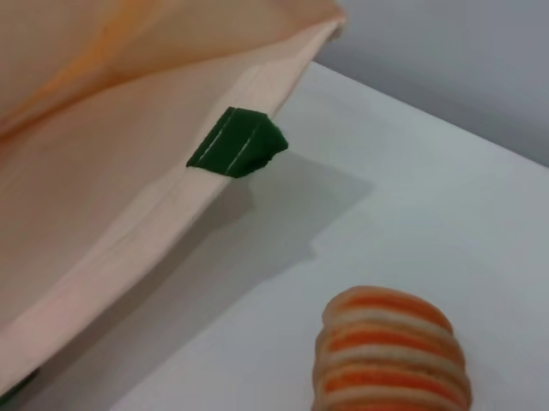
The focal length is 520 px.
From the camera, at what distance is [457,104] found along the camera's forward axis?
44.2cm

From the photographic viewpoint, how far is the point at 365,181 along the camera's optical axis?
38.6 cm

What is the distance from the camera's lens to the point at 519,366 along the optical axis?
0.898 ft

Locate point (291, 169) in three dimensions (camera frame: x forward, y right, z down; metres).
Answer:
(0.400, 0.008, -0.028)

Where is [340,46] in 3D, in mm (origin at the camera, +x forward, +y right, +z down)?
(514, 60, -158)

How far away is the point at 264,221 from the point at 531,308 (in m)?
0.172

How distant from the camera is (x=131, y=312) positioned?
309 millimetres

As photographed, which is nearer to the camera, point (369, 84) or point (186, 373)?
point (186, 373)

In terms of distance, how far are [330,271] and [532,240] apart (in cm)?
13.3

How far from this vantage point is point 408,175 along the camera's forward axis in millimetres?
389

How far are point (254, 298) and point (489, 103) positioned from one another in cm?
25.1

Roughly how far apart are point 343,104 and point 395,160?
0.090m

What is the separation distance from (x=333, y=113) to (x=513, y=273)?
0.207m

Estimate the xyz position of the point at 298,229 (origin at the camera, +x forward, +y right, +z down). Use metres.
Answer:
(0.352, 0.012, 0.016)

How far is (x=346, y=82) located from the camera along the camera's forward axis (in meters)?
0.488

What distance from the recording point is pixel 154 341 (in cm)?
29.3

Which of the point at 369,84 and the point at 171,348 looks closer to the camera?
the point at 171,348

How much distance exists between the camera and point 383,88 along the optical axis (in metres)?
0.500

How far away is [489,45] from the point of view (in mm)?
389

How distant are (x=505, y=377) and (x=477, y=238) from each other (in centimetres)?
9.9
